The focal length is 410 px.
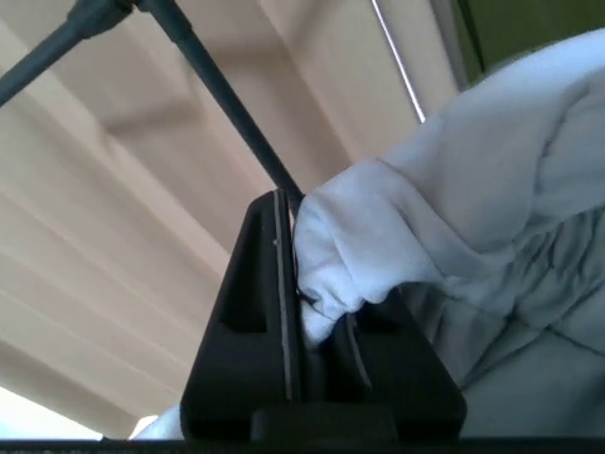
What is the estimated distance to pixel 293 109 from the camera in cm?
56.3

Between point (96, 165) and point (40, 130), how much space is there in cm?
8.9

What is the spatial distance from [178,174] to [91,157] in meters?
0.132

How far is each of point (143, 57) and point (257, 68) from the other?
0.143m

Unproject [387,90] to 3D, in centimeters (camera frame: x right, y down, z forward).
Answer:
(10.4, -17.0, 52.3)

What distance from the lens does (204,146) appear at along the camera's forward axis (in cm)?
58.8

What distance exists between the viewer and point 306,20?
465mm

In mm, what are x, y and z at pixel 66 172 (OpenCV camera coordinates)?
(-375, -87, 620)

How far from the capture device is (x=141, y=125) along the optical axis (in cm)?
56.2

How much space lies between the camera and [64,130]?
0.564 meters

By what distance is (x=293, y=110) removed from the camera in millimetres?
565

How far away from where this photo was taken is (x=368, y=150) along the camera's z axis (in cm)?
60.1

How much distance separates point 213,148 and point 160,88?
0.109 meters

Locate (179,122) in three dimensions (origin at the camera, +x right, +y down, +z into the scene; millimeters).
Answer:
(-172, -145, 560)

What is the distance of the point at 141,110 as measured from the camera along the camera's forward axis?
21.35 inches

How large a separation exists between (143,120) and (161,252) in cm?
29.3

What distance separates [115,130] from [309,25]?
12.14 inches

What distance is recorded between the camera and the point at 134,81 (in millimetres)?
513
